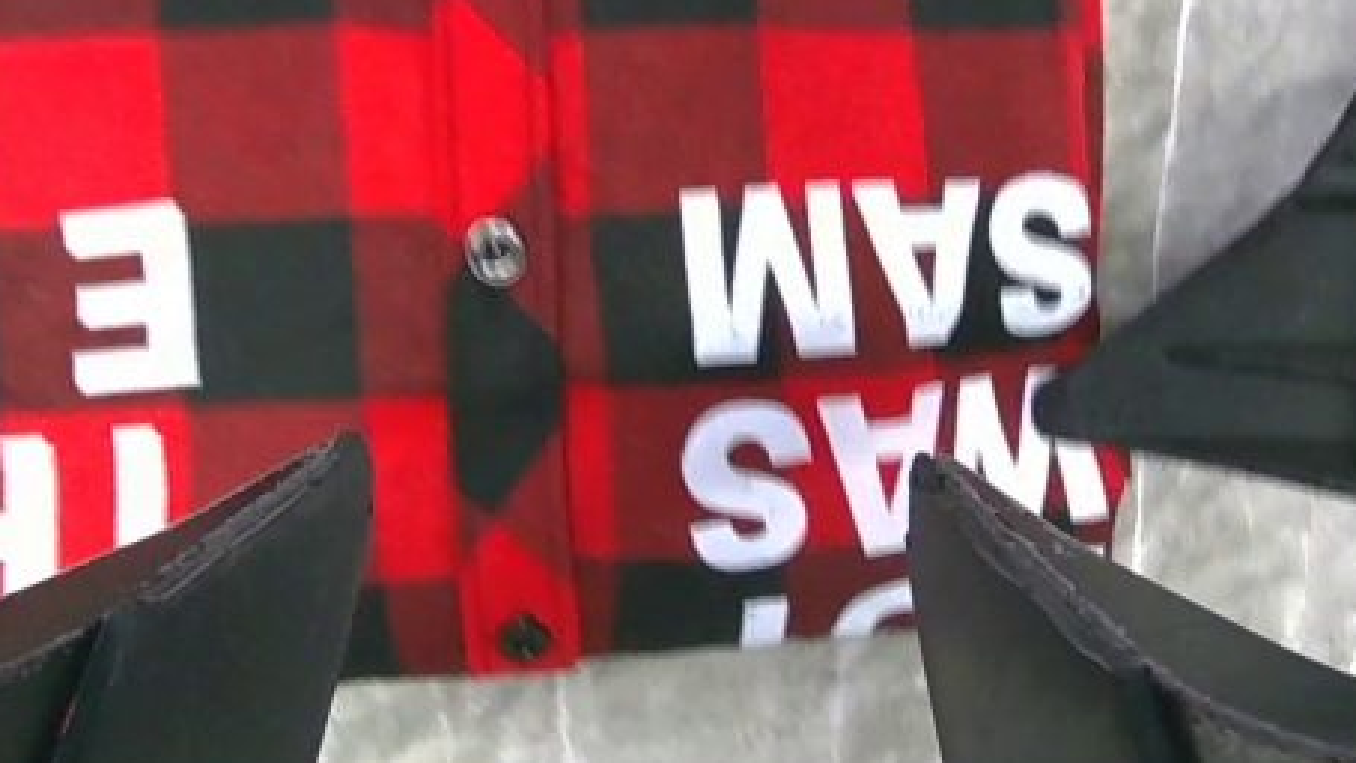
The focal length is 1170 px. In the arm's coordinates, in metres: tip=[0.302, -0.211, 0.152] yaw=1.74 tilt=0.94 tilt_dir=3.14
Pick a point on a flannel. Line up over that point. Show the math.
Flannel: pixel (469, 58)
Where the gripper would land: (552, 438)
Gap right in the picture ≈ -0.019 m
Gap up in the picture ≈ 0.079 m
Picture right, in the arm's axes = (cos(yaw), sin(yaw)) = (cos(1.74), sin(1.74)) = (-0.168, 0.986)
Picture up, in the arm's axes = (-sin(yaw), cos(yaw)) = (-0.986, -0.168)
Move = gap right × picture right + gap up × picture up = -0.019 × (-0.168, 0.986) + 0.079 × (-0.986, -0.168) = (-0.075, -0.032) m
Target = tip + move = (0.302, -0.211) + (-0.075, -0.032) = (0.227, -0.243) m
Length of the move = √((-0.075)² + (-0.032)²) = 0.082 m
Already lined up (within 0.02 m)? 0.082 ≥ 0.02, so no
